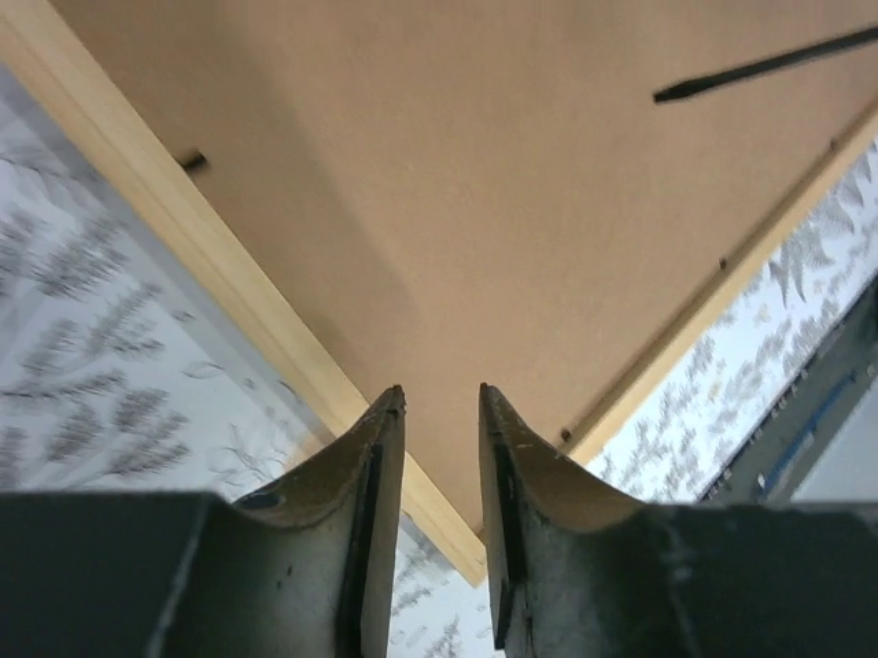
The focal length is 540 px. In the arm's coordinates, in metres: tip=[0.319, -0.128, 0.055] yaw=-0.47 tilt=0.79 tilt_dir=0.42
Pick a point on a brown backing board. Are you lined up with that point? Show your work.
Brown backing board: pixel (458, 181)
Spot straight below the gripper: (374, 359)
Error right in the picture ≈ 0.034 m
Error up in the picture ≈ 0.059 m
Picture right, in the arm's axes = (cos(yaw), sin(yaw)) = (cos(-0.47), sin(-0.47)) = (0.892, -0.453)
Picture up, in the arm's axes = (-sin(yaw), cos(yaw)) = (0.453, 0.892)
Move = error right * picture right + error up * picture up = 0.034 * (0.892, -0.453) + 0.059 * (0.453, 0.892) = (0.057, 0.037) m
Target = tip + move = (0.319, -0.128) + (0.057, 0.037) = (0.376, -0.091) m
Length of the move = sqrt(0.057^2 + 0.037^2) = 0.068 m
Lined up (within 0.02 m)? 0.068 >= 0.02, so no
